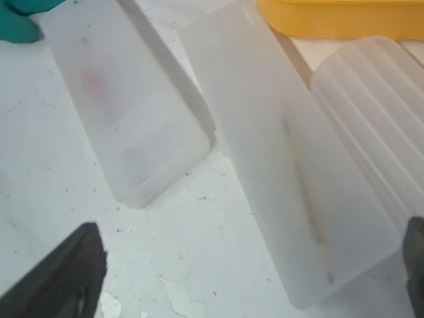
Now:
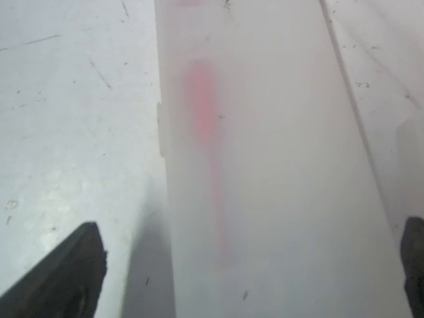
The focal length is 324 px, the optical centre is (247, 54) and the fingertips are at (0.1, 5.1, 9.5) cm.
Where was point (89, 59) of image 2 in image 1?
[40, 101]
